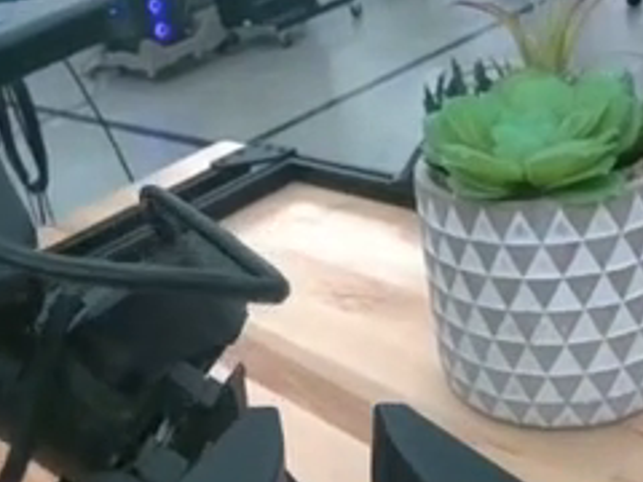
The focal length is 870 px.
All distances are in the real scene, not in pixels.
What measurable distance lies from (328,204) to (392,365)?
26.8 centimetres

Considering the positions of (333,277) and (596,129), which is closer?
(596,129)

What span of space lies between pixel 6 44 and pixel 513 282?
2.914 ft

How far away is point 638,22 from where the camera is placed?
390.1cm

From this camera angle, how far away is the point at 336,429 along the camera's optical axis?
0.482 metres

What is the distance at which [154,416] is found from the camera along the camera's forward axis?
31.0 centimetres

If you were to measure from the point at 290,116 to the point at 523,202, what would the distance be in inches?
138.35

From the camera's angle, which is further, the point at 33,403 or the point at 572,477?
the point at 572,477

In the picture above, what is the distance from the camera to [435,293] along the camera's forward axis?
0.467m

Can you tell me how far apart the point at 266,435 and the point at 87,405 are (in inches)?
8.65

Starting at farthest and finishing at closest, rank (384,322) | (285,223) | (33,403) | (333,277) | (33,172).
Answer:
(33,172) > (285,223) > (333,277) > (384,322) > (33,403)

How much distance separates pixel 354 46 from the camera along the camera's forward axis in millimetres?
4719

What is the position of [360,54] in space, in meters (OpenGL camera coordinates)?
(0.185, 0.943, -4.523)

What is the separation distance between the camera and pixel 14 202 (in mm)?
254

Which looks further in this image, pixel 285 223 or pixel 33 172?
pixel 33 172

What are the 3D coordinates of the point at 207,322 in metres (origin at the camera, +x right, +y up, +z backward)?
(-0.043, -0.030, -0.319)

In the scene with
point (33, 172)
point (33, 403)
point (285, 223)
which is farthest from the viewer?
point (33, 172)

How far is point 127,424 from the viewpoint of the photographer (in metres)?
0.300

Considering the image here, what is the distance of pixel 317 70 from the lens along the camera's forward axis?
4.436 m

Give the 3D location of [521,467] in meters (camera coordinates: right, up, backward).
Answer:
(0.097, -0.111, -0.430)

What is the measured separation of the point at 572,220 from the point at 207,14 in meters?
4.940

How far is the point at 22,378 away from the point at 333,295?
0.347 m

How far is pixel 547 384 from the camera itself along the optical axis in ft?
1.423
